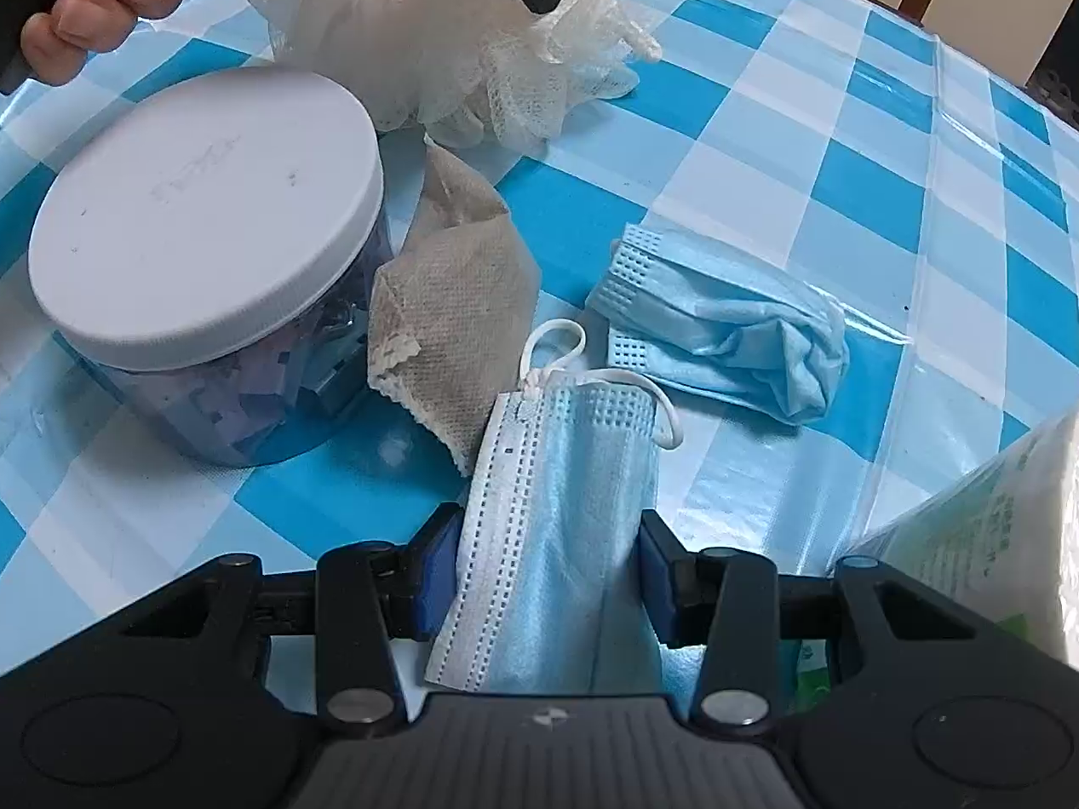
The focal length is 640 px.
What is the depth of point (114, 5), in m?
0.115
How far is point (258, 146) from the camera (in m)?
0.137
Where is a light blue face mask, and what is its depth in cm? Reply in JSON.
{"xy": [701, 316], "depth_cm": 18.0}
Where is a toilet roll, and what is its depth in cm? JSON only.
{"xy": [1032, 554], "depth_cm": 7.9}
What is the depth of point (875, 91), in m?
0.311
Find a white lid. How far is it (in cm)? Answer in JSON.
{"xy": [214, 212], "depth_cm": 12.6}
